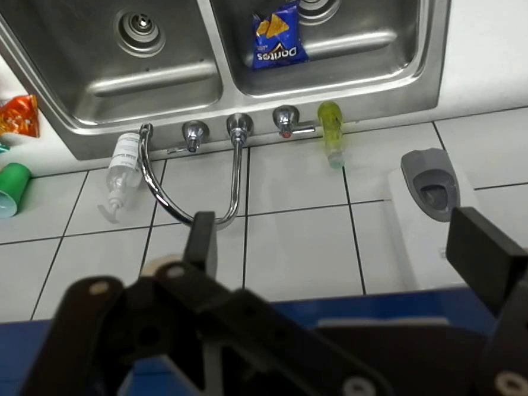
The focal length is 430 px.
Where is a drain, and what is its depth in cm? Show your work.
Location: (140, 32)
Edge pixels: (116, 34), (164, 34)
Size in the image = 164 - 116 = 48 px
Actual size ≈ 10.0 cm
Depth = focal length × actual size / size in the image = 430 × 10.0 / 48 = 89.6 cm
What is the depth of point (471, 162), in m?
0.818
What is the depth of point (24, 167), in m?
1.048
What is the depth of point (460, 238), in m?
0.151
